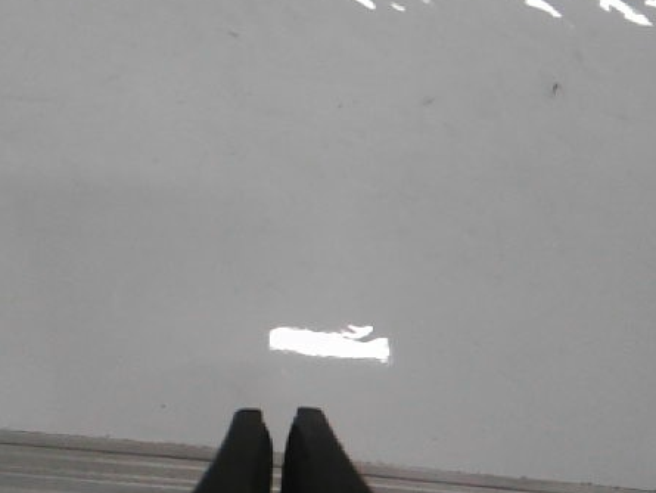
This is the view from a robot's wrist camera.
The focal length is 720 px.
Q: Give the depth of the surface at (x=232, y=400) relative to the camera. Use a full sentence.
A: Relative to the camera, the surface at (x=232, y=400) sits at a depth of 16.2cm.
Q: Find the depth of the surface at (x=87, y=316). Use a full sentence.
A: Relative to the camera, the surface at (x=87, y=316) sits at a depth of 16.4cm.
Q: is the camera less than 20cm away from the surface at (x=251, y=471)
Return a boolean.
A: true
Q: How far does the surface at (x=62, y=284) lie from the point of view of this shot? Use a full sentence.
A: From the viewpoint of this photo, the surface at (x=62, y=284) is 16.5cm away.
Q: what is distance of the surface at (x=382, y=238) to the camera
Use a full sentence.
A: Measured from the camera, the surface at (x=382, y=238) is 18.0cm away.
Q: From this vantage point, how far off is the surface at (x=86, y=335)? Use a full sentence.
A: The distance between the lens and the surface at (x=86, y=335) is 16.3cm.
